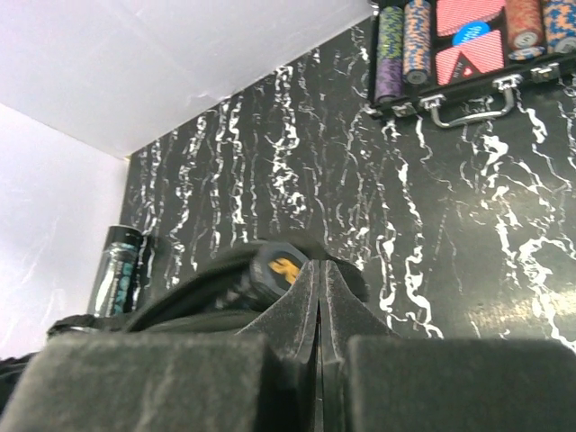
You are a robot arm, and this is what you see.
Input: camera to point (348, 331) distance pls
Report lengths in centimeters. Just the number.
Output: 8.1
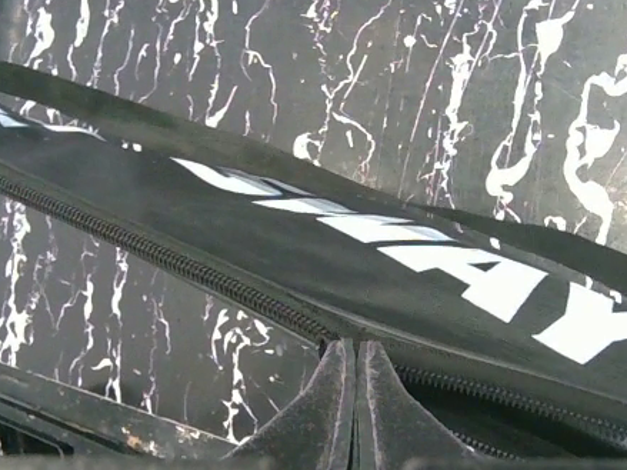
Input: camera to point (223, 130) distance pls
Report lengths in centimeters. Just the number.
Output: 41.3
